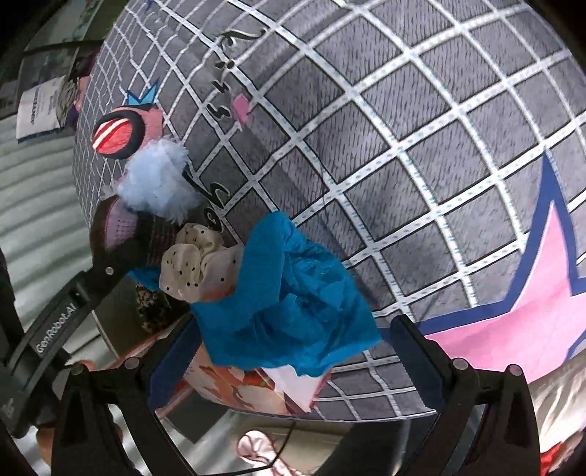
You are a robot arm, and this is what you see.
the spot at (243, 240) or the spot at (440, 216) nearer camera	spot at (440, 216)
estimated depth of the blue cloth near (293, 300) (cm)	9.1
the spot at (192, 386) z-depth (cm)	19.0
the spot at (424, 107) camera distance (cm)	8.4
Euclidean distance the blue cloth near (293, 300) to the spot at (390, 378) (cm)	12.0
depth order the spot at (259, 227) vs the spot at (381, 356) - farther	spot at (381, 356)
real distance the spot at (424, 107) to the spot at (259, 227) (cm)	10.7
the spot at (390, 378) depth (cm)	14.4
